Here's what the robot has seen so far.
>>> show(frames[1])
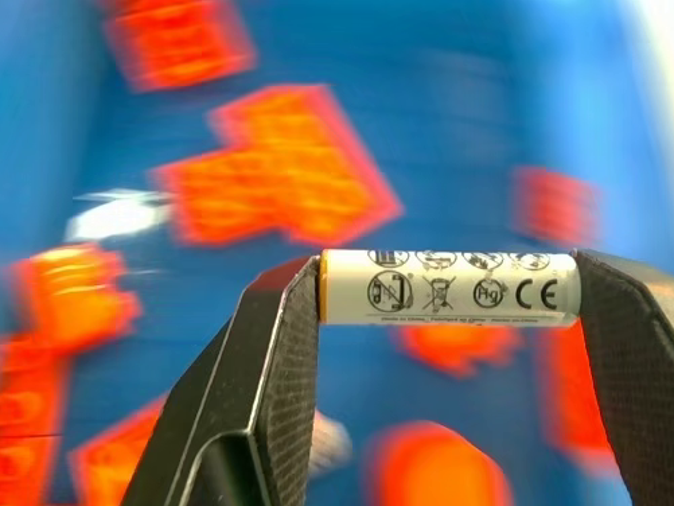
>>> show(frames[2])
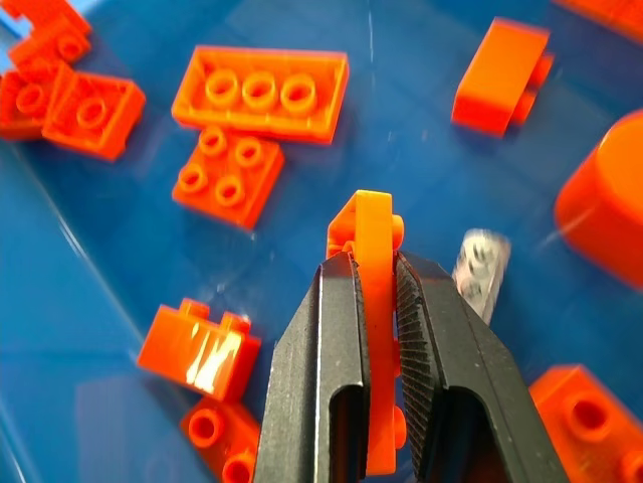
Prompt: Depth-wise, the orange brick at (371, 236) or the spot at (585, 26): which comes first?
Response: the orange brick at (371, 236)

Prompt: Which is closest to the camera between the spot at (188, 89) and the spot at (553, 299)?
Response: the spot at (553, 299)

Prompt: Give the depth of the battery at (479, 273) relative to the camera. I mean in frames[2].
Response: ~11.0 centimeters

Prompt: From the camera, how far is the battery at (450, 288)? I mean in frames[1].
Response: ~9.5 centimeters

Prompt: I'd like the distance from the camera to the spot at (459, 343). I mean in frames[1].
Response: ~17.8 centimeters

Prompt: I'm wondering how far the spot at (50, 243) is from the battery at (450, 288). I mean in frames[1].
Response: ~13.0 centimeters

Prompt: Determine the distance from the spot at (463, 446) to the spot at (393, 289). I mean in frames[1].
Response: ~8.4 centimeters

